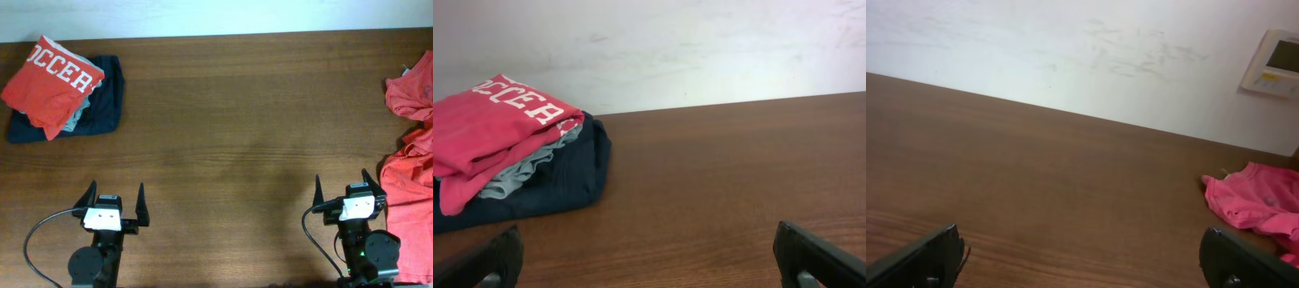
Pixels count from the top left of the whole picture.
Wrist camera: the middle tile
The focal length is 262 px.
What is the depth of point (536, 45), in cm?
53.8
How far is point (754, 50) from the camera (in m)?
0.583
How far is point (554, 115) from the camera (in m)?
0.378
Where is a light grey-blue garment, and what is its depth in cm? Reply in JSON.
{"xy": [513, 172], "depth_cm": 32.6}
